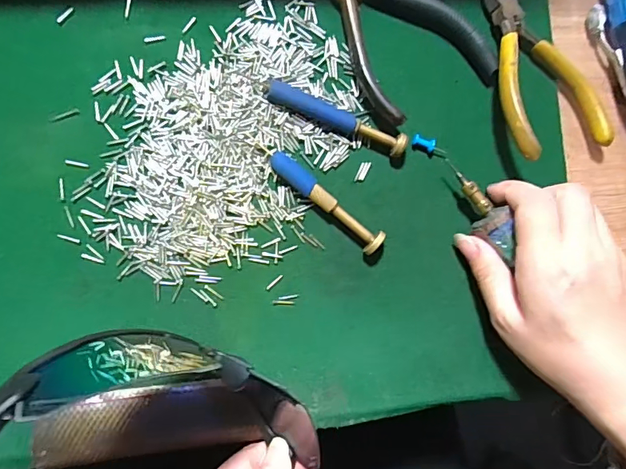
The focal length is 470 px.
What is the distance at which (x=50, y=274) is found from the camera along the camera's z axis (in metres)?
0.254

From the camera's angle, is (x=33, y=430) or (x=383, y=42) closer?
(x=33, y=430)

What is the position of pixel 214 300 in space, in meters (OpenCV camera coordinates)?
(-0.055, 0.037, 0.263)

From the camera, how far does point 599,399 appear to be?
0.231m

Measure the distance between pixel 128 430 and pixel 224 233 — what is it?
0.115 m

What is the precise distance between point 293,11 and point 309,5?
0.011 meters

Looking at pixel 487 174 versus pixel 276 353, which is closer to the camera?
pixel 276 353

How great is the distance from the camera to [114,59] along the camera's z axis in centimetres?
26.6

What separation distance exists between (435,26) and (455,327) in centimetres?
18.5

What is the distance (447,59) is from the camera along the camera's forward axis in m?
0.294

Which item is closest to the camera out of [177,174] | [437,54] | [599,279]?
[599,279]

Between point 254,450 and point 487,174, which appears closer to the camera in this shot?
point 254,450

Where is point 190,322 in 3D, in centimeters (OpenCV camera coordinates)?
(-6.8, 4.8, 26.0)

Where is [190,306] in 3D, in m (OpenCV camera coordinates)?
(-0.068, 0.040, 0.261)

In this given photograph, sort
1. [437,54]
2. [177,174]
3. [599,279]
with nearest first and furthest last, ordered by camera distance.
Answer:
[599,279] → [177,174] → [437,54]

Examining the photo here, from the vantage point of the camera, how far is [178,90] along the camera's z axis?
0.268m

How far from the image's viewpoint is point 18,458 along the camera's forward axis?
23.6cm

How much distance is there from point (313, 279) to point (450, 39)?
0.172 metres

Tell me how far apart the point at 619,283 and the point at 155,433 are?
25.3 cm

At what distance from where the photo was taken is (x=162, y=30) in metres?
0.272

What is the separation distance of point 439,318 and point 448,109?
13.0 centimetres

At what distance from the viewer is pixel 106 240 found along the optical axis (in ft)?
0.843

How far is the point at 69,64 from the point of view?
26.3 cm
